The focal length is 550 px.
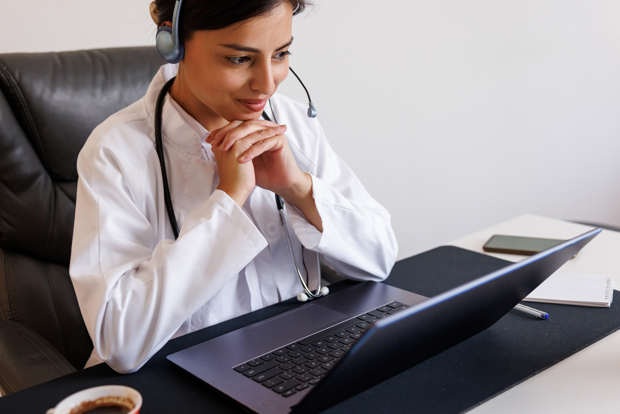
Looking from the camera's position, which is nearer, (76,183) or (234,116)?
(234,116)

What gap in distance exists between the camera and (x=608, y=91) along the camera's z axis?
267cm

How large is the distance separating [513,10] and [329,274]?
166 cm

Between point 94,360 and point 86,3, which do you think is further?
point 86,3

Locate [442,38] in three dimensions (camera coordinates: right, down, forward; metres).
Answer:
(0.52, -0.66, 2.13)

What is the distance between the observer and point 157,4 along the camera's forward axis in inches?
39.3

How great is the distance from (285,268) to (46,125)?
0.60m

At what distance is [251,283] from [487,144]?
5.40 feet

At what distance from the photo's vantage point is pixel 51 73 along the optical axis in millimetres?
1204

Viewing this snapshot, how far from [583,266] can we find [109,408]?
933 millimetres

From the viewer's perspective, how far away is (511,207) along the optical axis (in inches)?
102

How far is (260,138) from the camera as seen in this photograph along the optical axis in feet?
3.23

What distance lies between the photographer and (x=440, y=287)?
1022mm

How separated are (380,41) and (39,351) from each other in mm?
1531

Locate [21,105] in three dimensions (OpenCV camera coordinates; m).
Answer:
(-0.60, -0.21, 1.16)

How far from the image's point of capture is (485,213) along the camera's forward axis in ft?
8.20

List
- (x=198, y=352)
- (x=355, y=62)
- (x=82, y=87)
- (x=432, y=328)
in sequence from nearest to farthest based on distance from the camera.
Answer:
(x=432, y=328) < (x=198, y=352) < (x=82, y=87) < (x=355, y=62)

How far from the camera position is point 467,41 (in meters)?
2.19

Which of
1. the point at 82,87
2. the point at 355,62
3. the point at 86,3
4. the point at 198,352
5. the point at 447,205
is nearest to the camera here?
the point at 198,352

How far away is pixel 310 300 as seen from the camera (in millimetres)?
985

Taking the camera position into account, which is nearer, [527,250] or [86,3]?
[527,250]

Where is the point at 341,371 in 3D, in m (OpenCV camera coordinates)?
(0.03, 0.17, 0.57)

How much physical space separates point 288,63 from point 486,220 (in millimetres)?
1744
